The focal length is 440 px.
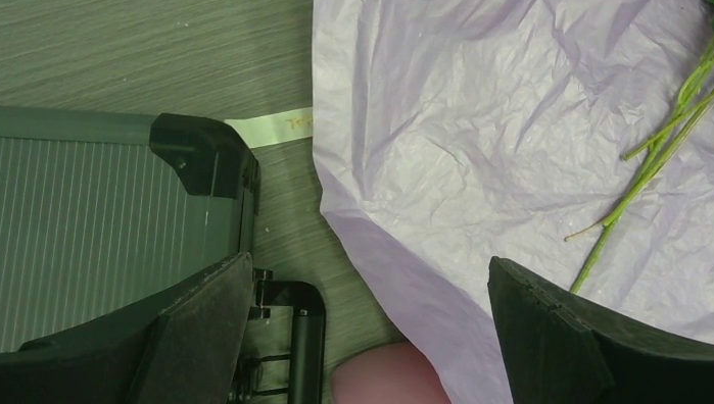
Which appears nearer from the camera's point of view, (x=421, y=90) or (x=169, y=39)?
(x=421, y=90)

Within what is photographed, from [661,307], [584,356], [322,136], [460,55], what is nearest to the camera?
[584,356]

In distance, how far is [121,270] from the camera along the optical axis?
0.824 ft

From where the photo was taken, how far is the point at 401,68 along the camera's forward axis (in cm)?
32.4

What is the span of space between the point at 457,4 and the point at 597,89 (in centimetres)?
16.6

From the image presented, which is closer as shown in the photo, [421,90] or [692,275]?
[421,90]

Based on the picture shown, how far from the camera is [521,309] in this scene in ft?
0.370

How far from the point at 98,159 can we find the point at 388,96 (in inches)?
7.54

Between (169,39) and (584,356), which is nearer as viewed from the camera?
(584,356)

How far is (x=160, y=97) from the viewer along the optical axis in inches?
14.48

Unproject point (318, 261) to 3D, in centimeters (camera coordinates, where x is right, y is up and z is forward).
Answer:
(-3.1, -4.9, 36.0)

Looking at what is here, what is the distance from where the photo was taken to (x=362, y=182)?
34.4cm

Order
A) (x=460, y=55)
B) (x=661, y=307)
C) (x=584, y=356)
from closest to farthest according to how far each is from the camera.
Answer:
(x=584, y=356) → (x=460, y=55) → (x=661, y=307)

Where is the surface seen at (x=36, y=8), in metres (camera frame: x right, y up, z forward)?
(-0.261, 0.158, 0.371)

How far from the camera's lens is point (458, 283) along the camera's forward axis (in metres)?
0.361

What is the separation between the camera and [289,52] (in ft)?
1.248

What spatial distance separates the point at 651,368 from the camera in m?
0.059

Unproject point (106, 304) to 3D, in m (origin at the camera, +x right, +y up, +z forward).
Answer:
(-0.138, -0.057, 0.248)

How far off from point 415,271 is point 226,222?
0.480 ft

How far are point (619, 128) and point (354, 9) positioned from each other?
265 mm

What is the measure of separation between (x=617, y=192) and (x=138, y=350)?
0.410 meters

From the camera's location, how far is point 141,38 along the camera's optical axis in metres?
0.374

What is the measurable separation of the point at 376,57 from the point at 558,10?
0.174m
